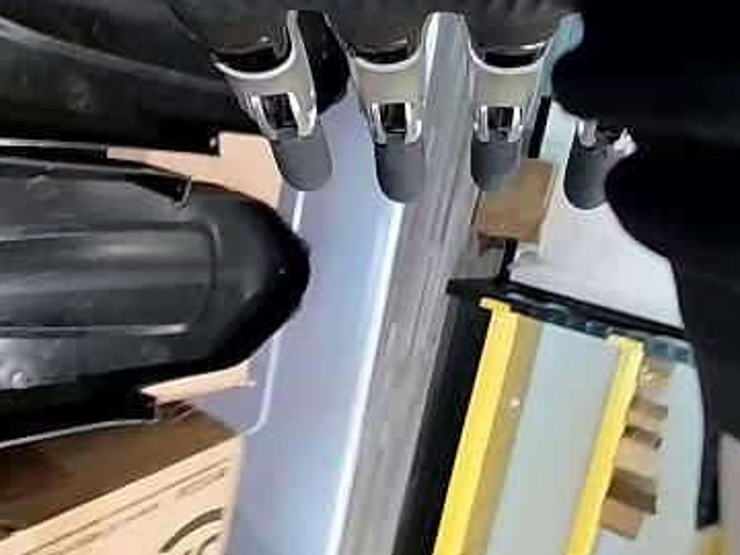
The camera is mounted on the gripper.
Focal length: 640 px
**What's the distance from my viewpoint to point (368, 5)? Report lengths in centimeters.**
9.4 cm

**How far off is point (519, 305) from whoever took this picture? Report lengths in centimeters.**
141.0 cm

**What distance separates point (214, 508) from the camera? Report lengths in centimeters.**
44.7 cm

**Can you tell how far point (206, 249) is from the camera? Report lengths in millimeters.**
423 mm

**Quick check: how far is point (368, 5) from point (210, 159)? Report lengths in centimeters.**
31.3 cm

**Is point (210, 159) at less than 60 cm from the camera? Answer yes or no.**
Yes

